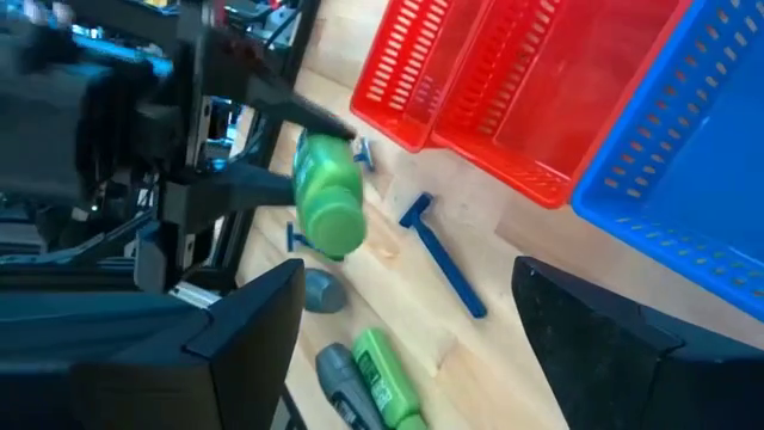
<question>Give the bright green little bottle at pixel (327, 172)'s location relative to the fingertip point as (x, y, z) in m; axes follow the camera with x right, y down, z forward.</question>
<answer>-0.031, -0.035, 0.041</answer>
